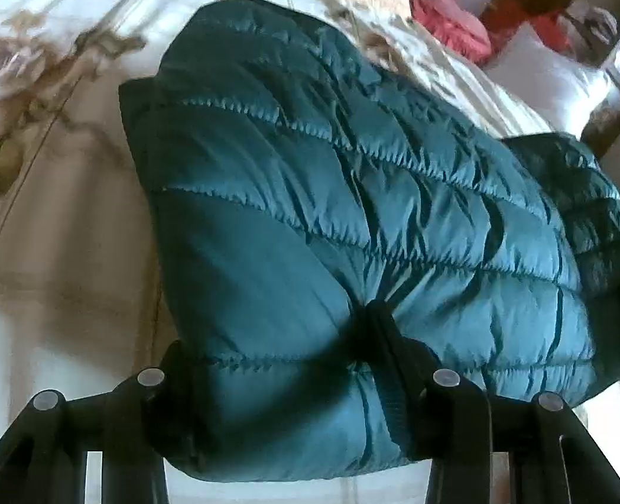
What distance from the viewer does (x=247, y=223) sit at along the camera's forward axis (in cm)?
10.5

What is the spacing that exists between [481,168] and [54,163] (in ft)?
0.82

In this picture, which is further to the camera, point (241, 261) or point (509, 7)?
point (509, 7)

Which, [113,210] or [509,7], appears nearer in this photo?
[113,210]

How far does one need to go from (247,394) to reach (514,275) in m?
0.13

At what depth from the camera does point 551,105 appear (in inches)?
31.56

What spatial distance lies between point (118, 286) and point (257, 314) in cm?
11.6

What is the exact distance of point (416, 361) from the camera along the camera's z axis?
8.9 centimetres

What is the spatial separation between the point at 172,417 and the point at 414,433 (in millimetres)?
56

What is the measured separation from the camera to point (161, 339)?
0.17 m

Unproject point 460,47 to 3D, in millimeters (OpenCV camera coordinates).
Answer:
(452, -591, 886)

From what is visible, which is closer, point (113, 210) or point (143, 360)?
point (143, 360)

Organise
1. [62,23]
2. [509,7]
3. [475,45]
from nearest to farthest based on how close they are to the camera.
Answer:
[62,23] → [475,45] → [509,7]

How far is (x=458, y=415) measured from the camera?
0.220 feet

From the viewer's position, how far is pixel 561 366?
15.6cm

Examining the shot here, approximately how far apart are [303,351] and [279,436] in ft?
0.09

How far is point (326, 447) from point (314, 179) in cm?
8.6

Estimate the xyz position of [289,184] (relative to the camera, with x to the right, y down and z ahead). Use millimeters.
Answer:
(-7, -21, 115)

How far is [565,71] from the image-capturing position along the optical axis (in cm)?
81.2

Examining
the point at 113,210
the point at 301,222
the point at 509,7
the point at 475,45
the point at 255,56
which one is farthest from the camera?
the point at 509,7

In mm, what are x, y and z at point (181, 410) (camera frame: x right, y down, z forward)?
(-31, 40, 81)

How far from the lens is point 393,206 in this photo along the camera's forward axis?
131mm

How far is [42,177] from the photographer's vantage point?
0.584 feet
